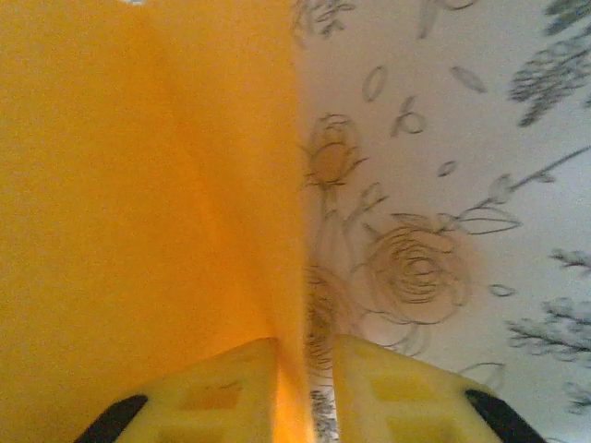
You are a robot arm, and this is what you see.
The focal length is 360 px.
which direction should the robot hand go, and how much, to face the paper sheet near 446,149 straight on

Right 3.2 cm / up 5.1 cm

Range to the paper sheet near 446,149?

8.2 cm

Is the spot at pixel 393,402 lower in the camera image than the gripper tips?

Yes

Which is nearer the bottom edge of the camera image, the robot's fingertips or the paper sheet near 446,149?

The robot's fingertips

